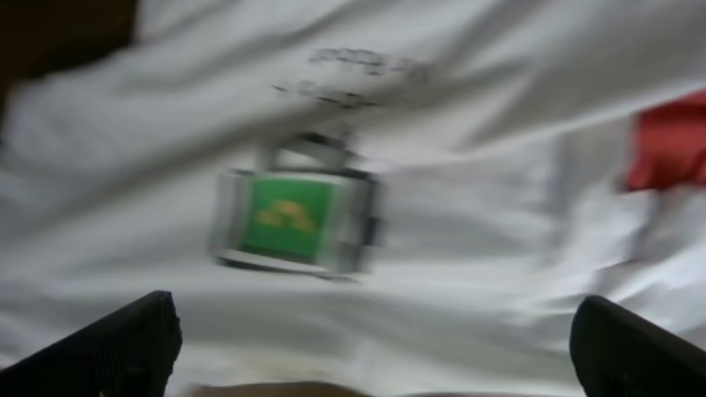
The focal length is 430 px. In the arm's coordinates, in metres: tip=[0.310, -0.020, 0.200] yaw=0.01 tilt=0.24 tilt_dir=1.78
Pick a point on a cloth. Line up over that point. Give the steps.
Cloth: pixel (480, 43)
Where the gripper would land: (391, 153)
Gap right in the image ≈ 0.059 m
Gap up in the image ≈ 0.075 m
Image right, in the arm's axes = (cos(yaw), sin(yaw)) = (cos(0.01), sin(0.01)) = (1.000, 0.010)
Image up, in the arm's axes = (-sin(yaw), cos(yaw)) = (-0.010, 1.000)
Move = gap right * image right + gap up * image up = 0.059 * (1.000, 0.010) + 0.075 * (-0.010, 1.000) = (0.058, 0.076) m
Goal = tip + move = (0.310, -0.020) + (0.058, 0.076) = (0.368, 0.056) m
Distance to move = sqrt(0.058^2 + 0.076^2) = 0.096 m
Lined up before moving (within 0.02 m)? 0.096 >= 0.02, so no
